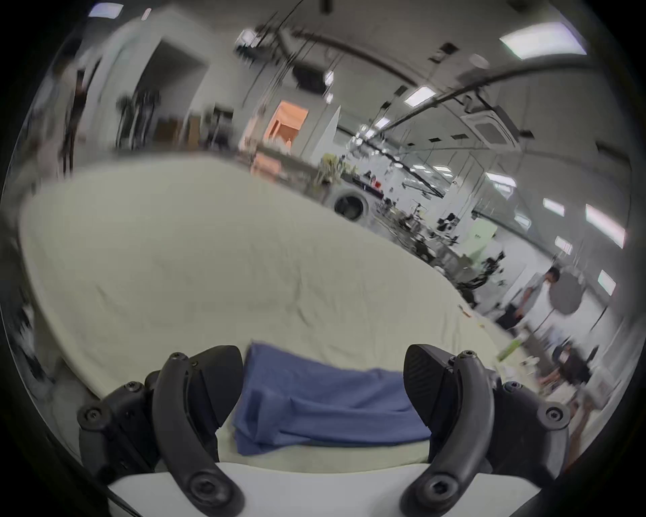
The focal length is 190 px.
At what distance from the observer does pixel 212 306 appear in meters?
0.239

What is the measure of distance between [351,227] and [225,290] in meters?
0.847

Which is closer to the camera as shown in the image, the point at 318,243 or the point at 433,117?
the point at 318,243

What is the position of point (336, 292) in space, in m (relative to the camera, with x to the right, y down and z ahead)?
(0.031, 0.078, 0.437)

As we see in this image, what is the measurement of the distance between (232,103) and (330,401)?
7.289 meters

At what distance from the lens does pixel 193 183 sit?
1.726 feet

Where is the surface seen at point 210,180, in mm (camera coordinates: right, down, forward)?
(-441, -304, 620)

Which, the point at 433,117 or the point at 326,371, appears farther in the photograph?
the point at 433,117

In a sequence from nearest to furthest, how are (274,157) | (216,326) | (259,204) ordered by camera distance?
(216,326)
(259,204)
(274,157)

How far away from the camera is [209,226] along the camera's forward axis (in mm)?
386

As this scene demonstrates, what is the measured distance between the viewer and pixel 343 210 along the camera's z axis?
227.8cm

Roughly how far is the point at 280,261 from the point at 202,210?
0.830 feet

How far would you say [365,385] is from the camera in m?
0.253

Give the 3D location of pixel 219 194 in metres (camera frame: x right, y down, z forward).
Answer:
(-0.349, -0.217, 0.557)

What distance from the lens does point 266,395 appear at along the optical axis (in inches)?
7.06

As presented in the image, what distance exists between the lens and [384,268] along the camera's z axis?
29.22 inches

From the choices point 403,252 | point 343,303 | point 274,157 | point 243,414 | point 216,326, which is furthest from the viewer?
point 274,157

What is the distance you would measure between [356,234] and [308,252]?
49.3 centimetres

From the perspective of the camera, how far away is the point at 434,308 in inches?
26.41

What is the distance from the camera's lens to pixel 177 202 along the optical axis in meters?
0.387

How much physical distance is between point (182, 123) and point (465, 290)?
26.448ft

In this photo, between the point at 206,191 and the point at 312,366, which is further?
the point at 206,191

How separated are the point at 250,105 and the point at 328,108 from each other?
268.4 centimetres
